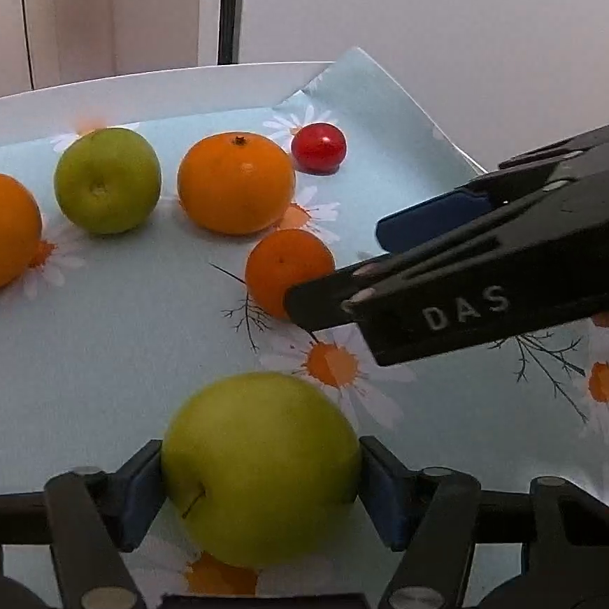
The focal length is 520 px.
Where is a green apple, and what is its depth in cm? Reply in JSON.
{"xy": [259, 459], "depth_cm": 11.8}
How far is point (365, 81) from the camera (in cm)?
32.0
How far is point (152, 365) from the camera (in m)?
0.20
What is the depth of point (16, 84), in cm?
100.8
